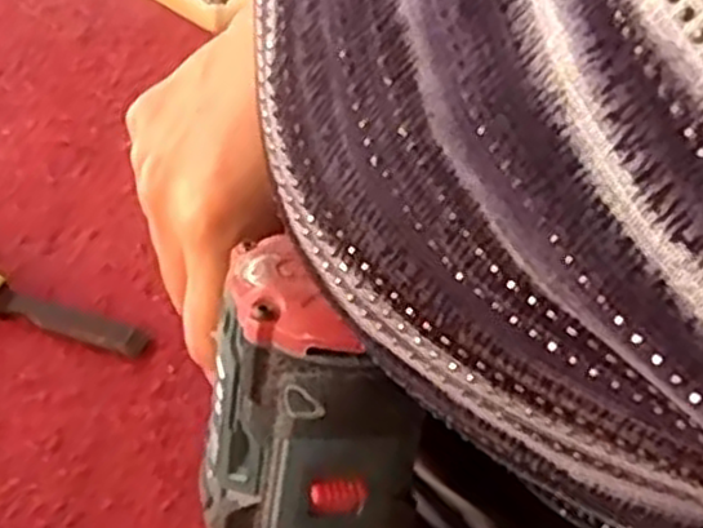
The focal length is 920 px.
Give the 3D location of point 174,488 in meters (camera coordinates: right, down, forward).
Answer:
(-0.079, 0.100, 0.407)

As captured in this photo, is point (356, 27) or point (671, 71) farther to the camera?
point (356, 27)

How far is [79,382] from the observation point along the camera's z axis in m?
0.443

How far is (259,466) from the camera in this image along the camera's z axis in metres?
0.230

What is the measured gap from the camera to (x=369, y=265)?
0.509ft

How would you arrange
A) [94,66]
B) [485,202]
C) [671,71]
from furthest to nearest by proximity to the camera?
[94,66], [485,202], [671,71]

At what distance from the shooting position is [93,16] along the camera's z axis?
0.688 meters

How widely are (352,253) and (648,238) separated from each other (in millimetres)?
58

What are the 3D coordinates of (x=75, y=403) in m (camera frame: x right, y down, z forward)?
(-0.132, 0.067, 0.434)

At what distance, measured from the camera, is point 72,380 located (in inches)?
17.48

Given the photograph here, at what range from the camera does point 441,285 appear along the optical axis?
0.144 m

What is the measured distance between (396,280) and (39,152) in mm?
468

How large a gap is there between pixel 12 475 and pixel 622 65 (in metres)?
0.363

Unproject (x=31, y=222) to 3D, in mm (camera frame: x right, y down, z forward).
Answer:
(-183, -24, 519)

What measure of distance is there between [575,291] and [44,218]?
0.453 metres

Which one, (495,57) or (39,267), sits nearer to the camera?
(495,57)

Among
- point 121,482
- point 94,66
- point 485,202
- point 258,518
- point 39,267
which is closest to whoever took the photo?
point 485,202

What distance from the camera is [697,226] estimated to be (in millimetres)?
106

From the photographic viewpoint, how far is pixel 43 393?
43.7 cm

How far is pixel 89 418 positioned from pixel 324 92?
31.3 cm

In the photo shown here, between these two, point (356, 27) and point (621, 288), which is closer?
point (621, 288)

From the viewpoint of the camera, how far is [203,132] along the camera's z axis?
0.272 metres

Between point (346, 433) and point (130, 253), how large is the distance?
1.058ft
